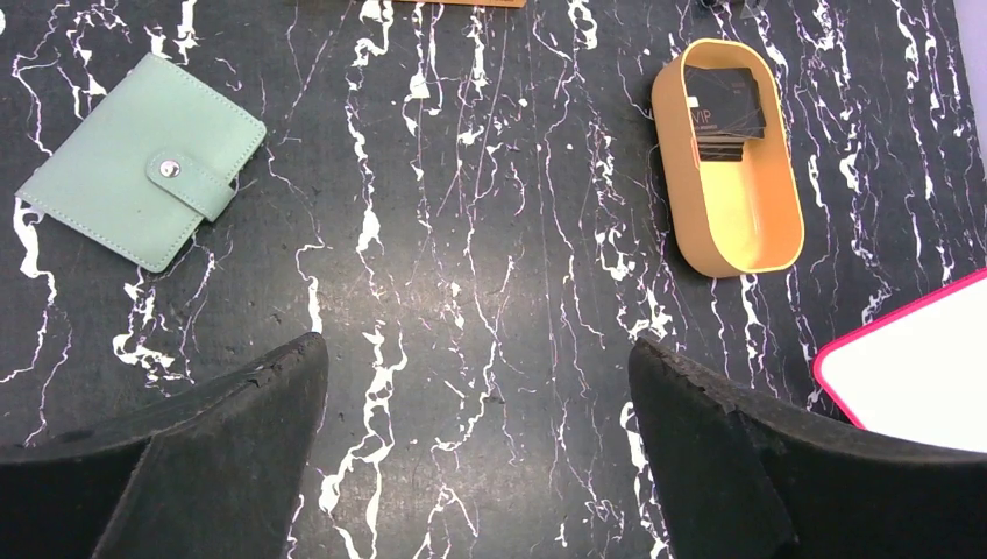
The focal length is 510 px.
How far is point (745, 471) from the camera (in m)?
0.083
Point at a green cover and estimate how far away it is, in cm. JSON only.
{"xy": [162, 119], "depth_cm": 27.4}
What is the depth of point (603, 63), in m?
0.410
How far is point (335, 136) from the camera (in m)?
0.326
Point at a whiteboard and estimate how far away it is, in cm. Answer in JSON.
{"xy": [902, 369], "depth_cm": 39.7}
